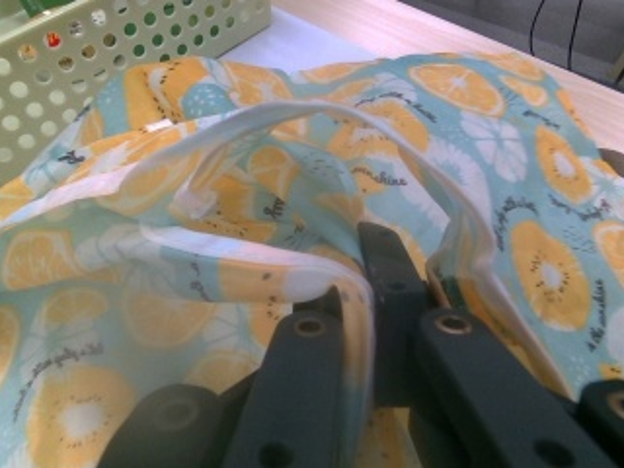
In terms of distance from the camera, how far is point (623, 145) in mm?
284

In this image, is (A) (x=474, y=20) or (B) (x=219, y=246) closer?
(B) (x=219, y=246)

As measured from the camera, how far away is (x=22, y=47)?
230 millimetres

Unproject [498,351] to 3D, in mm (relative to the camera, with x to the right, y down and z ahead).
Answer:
(28, 18, 64)

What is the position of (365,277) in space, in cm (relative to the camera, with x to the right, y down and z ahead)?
(1.1, 0.9, 9.0)

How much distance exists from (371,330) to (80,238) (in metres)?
0.08

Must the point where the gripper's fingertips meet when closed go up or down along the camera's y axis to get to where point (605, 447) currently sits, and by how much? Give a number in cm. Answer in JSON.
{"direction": "down", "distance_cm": 2.1}

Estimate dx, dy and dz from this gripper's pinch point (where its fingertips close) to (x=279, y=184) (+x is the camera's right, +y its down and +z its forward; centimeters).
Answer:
(-2.0, -2.1, 1.3)

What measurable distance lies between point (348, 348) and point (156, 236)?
52 millimetres

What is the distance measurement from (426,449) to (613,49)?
64.42 inches

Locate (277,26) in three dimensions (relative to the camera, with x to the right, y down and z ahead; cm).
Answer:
(-2.8, -17.2, 34.9)

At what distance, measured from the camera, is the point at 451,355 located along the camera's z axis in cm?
6.3

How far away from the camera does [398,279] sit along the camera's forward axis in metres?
0.09

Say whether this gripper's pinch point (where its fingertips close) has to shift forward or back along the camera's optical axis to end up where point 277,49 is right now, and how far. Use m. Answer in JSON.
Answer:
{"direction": "forward", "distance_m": 0.219}

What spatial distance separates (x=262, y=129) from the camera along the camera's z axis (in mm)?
122

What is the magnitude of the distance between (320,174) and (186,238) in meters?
0.04

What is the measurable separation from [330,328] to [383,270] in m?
0.02

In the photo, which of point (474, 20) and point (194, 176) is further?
point (474, 20)

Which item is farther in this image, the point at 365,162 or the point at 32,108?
the point at 32,108

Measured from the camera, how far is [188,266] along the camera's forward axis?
94 mm

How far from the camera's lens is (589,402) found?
56 mm

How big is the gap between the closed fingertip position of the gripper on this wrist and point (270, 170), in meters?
0.04

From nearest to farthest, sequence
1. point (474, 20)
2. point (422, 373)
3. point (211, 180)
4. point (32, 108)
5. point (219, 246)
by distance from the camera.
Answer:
point (422, 373)
point (219, 246)
point (211, 180)
point (32, 108)
point (474, 20)

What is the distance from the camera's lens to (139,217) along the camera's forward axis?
10.9cm

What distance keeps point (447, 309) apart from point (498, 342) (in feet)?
0.04

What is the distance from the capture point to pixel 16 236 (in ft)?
0.36

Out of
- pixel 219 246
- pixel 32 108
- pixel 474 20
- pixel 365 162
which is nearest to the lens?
pixel 219 246
